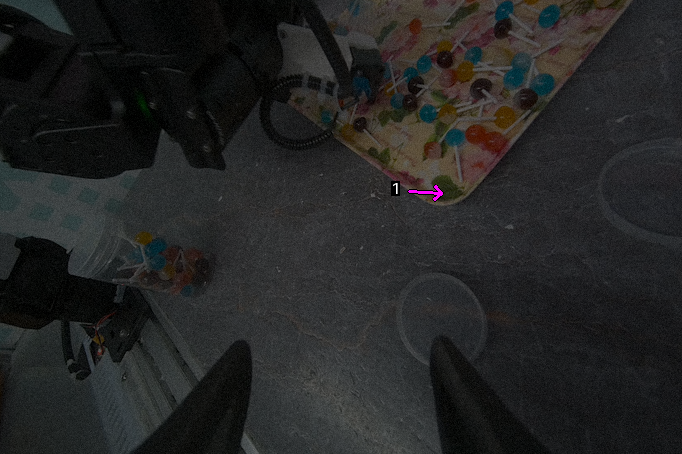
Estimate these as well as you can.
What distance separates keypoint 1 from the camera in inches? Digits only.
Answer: 8.7
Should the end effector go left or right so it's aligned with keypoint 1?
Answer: right
